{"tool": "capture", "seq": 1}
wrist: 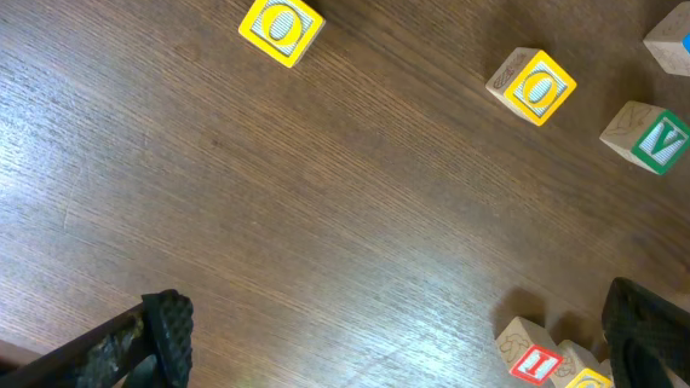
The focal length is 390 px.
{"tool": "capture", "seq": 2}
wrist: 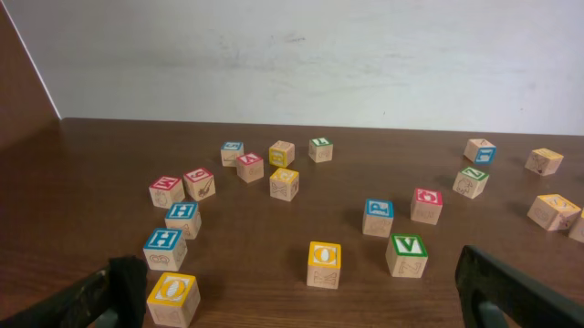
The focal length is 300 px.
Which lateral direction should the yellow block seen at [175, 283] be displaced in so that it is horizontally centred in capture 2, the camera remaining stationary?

Right

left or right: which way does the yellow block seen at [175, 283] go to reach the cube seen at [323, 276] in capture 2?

Right

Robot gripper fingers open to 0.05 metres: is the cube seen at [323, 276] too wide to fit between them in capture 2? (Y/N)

N

